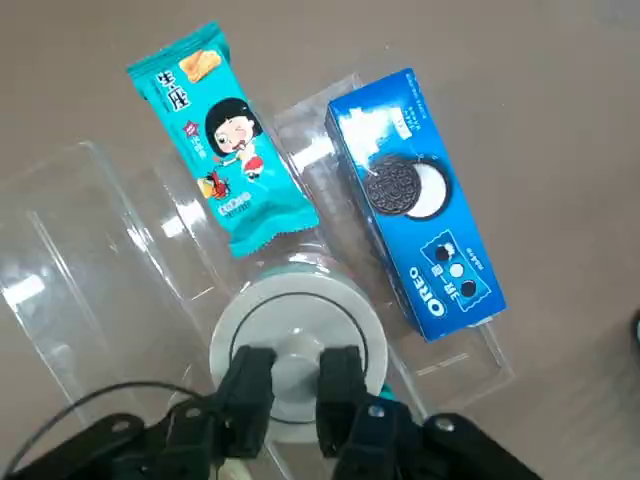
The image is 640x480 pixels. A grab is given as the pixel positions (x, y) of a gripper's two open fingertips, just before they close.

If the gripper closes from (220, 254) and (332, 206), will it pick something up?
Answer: No

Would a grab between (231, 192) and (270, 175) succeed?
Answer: No

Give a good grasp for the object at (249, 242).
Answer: [[183, 178], [283, 126]]

